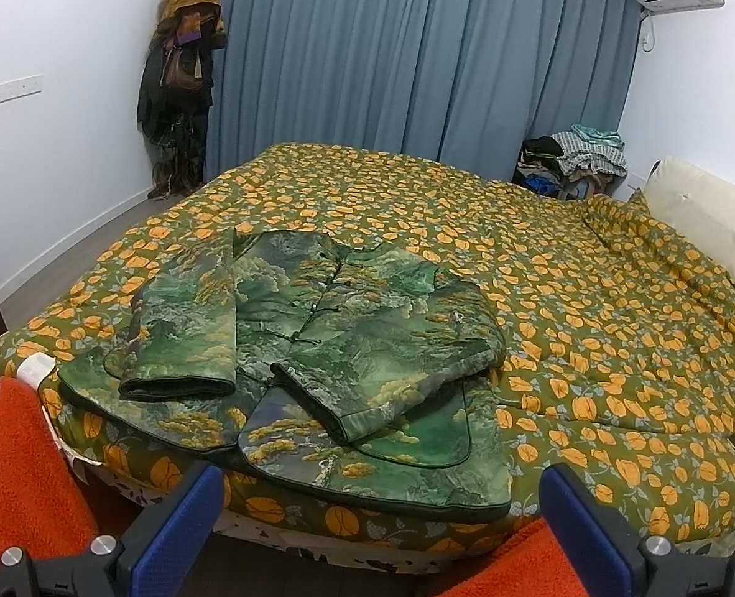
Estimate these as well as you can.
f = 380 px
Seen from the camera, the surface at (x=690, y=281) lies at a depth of 0.94 metres.
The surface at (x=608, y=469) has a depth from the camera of 0.40 metres.
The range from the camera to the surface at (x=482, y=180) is 1.83 metres.
